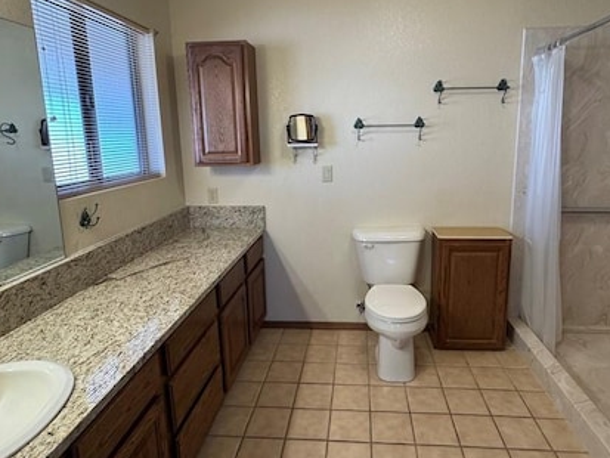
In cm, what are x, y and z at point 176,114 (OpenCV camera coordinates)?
(-87, -80, 261)

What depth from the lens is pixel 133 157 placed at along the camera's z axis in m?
2.31

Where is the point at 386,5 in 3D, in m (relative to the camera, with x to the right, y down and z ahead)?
(0.52, -1.42, 2.25)

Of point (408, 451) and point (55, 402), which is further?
point (408, 451)

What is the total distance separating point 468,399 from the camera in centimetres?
208

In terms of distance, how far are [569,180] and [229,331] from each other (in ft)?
7.53

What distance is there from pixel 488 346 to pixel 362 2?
236 cm

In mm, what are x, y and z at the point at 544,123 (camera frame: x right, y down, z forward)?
(1444, -641, 2138)

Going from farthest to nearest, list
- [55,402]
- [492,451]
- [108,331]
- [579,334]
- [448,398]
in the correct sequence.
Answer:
[579,334], [448,398], [492,451], [108,331], [55,402]

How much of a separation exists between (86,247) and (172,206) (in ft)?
2.70

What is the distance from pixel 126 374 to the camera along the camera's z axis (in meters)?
1.14

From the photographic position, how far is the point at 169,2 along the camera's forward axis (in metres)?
2.44

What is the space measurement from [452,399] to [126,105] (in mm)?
2469

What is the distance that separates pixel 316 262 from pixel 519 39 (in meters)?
1.97

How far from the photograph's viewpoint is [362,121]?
7.99 ft

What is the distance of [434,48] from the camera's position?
7.47 feet

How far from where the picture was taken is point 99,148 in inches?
78.5

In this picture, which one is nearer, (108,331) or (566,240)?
(108,331)

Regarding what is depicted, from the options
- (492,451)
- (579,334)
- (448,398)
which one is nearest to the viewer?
(492,451)

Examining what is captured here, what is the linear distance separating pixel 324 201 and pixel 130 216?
1.20 metres

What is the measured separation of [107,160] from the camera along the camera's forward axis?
2057mm

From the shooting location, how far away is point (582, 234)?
2.41m
